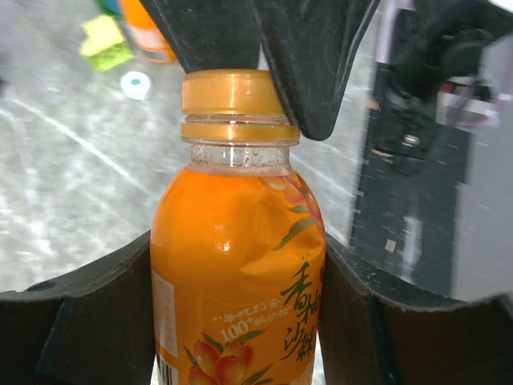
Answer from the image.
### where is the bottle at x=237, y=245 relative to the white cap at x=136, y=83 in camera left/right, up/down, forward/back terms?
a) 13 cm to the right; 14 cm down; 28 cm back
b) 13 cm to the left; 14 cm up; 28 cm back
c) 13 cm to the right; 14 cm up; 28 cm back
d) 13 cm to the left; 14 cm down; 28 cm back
a)

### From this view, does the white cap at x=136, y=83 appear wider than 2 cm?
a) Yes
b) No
a)

